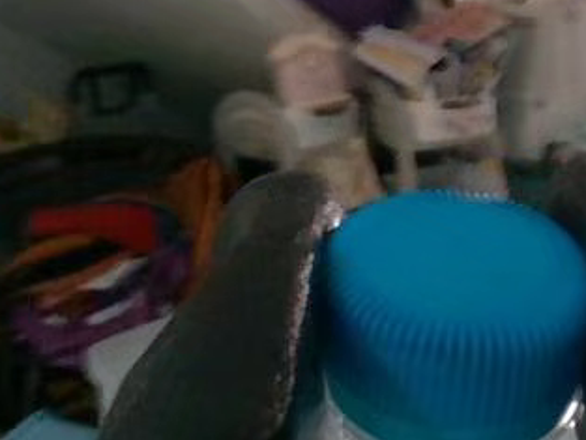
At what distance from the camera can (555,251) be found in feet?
0.255

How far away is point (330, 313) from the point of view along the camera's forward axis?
7.8 cm

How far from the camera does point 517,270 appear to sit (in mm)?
76

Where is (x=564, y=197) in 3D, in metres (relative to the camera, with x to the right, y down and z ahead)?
(0.032, -0.003, 0.087)

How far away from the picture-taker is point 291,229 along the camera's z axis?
0.078 metres

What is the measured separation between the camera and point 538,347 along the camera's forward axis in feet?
0.230

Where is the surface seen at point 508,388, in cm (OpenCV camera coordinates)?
(2.1, 1.6, 7.1)

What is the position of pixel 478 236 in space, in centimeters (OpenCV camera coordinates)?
(2.0, 0.2, 8.1)

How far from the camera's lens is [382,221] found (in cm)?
8.6

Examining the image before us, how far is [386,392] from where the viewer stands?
2.93 inches

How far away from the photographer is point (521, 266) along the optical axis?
0.250 ft

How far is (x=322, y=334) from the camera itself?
77mm
